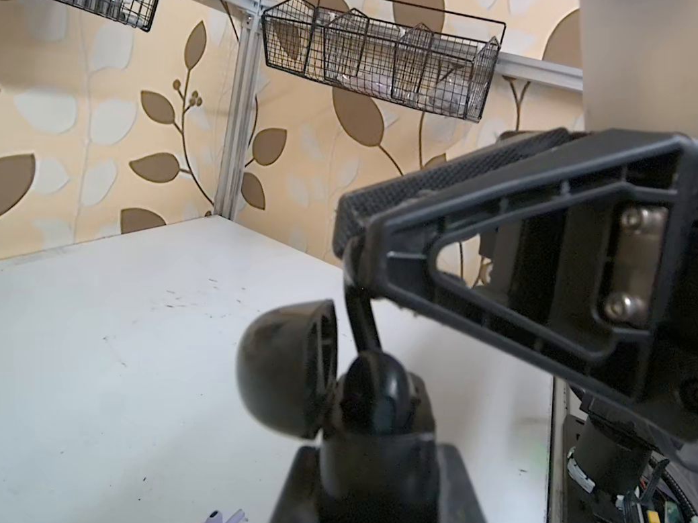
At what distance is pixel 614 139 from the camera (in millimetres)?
103

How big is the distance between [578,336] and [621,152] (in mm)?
44

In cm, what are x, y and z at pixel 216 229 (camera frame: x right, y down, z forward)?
(-25.4, -6.3, 89.3)

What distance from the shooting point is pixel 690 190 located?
9.6cm

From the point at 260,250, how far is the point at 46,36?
428mm

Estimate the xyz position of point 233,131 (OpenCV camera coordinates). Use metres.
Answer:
(-0.243, -0.262, 0.952)

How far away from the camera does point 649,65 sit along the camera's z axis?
0.121 meters

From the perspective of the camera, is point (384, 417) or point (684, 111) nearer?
point (384, 417)

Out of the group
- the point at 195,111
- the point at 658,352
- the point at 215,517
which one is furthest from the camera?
the point at 195,111

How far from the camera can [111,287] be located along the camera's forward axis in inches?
24.58

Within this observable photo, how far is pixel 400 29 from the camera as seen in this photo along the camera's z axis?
2.451 ft

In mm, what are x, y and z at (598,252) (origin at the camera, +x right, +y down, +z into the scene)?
(62, -2, 108)

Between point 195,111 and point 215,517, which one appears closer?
point 215,517

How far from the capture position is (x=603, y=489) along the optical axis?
1.448ft

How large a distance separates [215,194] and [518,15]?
68.3 centimetres

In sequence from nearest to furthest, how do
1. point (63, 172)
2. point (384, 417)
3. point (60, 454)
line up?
1. point (384, 417)
2. point (60, 454)
3. point (63, 172)

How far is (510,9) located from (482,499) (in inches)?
25.94

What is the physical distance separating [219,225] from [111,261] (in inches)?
10.06

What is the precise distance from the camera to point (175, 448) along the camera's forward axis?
0.414 metres

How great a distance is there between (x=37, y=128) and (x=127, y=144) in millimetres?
145

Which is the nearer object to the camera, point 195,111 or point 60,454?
point 60,454

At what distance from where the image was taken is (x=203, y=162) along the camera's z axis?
92.6cm

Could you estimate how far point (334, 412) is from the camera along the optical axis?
80 millimetres
